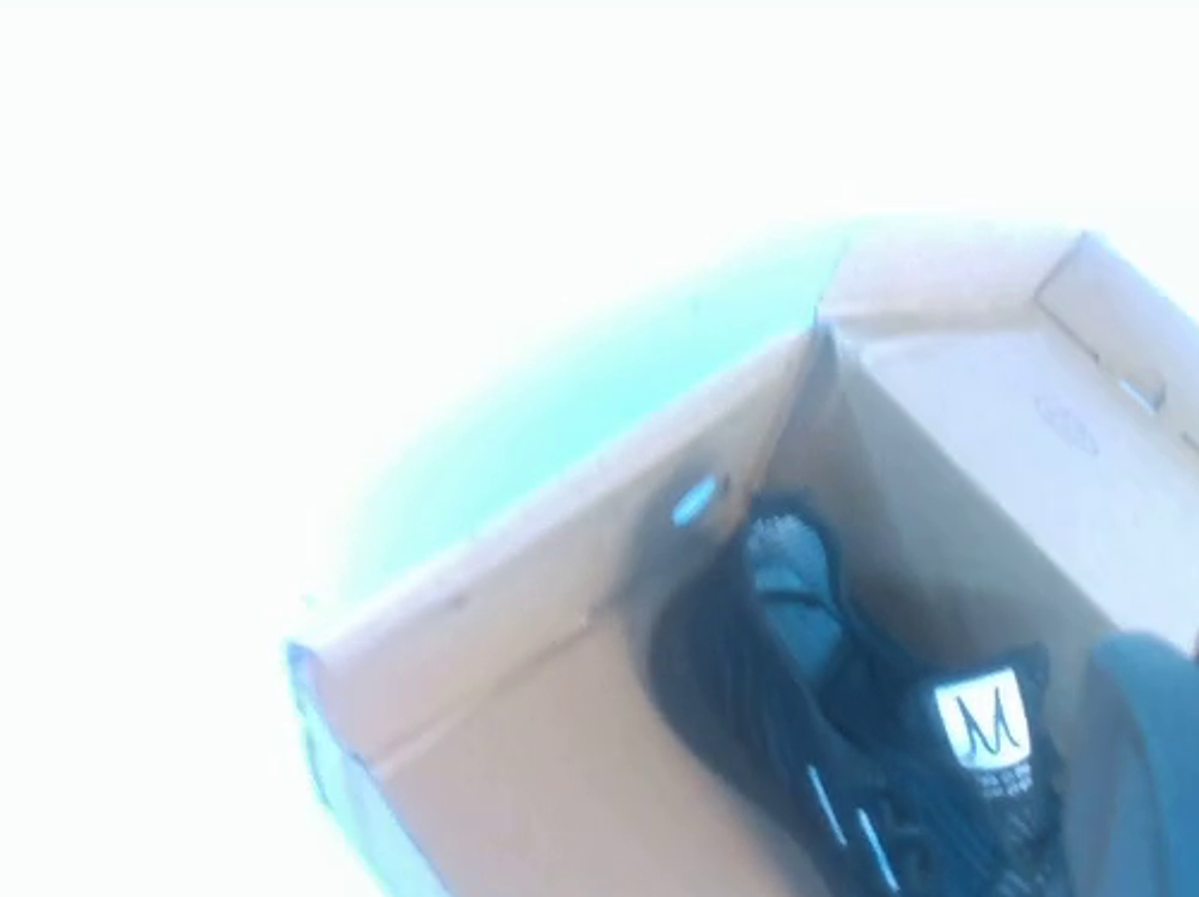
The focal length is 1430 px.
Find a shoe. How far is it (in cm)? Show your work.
Location: (908, 773)
Endpoints: (800, 843), (1048, 671)
Apparent span = √((1048 − 800)² + (843 − 671)²) = 302 px
Real span ≈ 10.4 cm
Depth = focal length × real span ÷ apparent span = 1430 × 10.4 ÷ 302 = 49.2 cm
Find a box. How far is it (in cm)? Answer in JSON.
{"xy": [1037, 455], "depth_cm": 51.3}
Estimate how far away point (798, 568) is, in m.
0.515
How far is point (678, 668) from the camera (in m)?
0.559
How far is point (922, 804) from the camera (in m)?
0.463
